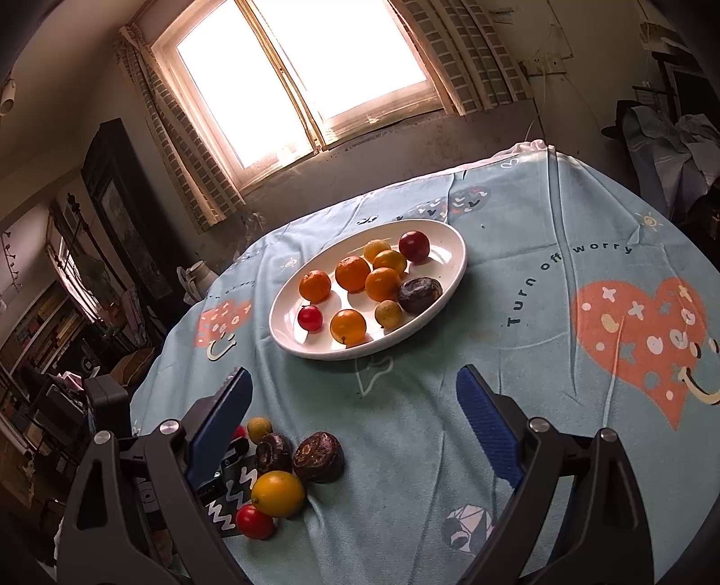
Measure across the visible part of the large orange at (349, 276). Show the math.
Real size ≈ 4.5 cm
Edges: (345, 290), (357, 256)
Size in pixels = √((357 - 345)² + (290 - 256)²) = 36 px
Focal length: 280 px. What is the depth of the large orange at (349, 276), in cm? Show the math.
Depth = focal length · real size / size in pixels = 280 · 4.5 / 36 = 35.0 cm
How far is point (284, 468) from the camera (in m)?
0.183
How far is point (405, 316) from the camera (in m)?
0.271
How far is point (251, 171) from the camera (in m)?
1.149
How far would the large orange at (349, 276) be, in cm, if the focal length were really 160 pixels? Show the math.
Depth = focal length · real size / size in pixels = 160 · 4.5 / 36 = 20.0 cm
